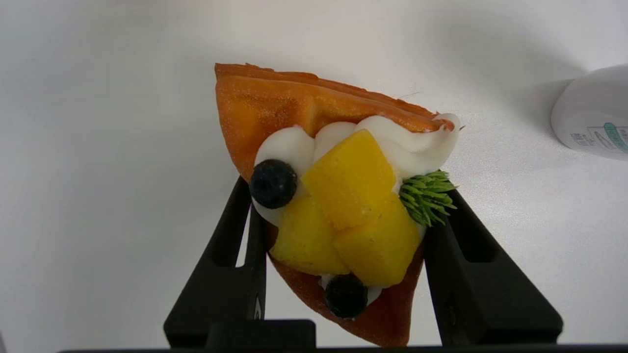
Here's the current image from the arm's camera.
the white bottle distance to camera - 14.5 cm
